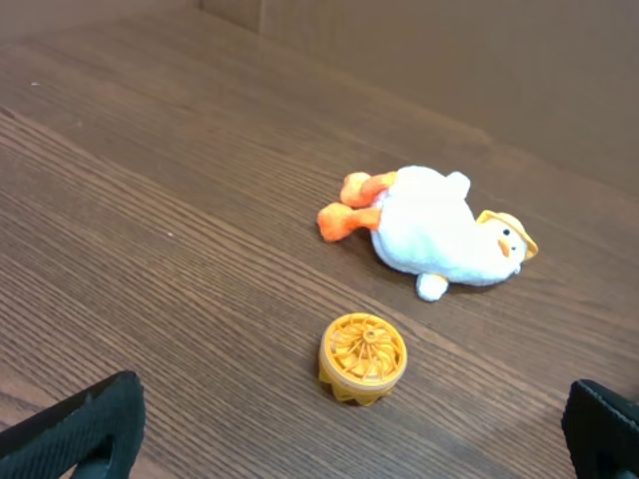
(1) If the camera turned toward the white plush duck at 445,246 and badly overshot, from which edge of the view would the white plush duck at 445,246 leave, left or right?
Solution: left
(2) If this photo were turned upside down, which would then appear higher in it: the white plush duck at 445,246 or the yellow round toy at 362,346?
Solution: the yellow round toy
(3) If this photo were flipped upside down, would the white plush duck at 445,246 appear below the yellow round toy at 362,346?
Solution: yes
